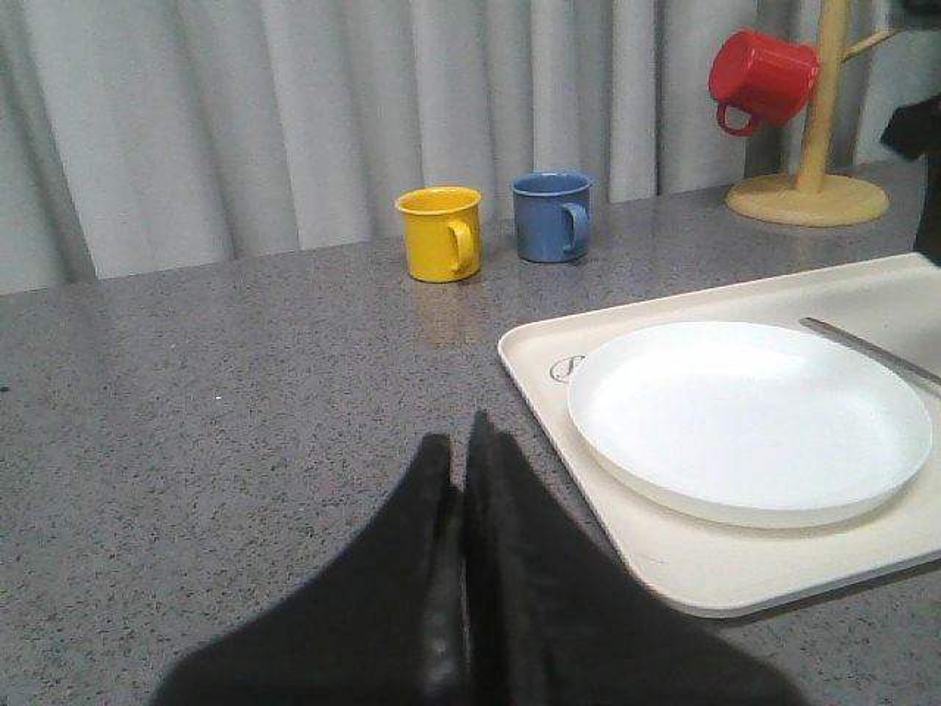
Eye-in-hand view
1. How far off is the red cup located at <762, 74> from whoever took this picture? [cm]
65.0
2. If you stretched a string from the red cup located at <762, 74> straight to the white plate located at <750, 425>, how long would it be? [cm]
38.6
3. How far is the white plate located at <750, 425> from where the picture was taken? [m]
0.405
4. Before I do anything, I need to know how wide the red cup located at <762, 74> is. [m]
0.089
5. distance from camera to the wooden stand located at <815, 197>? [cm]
73.1
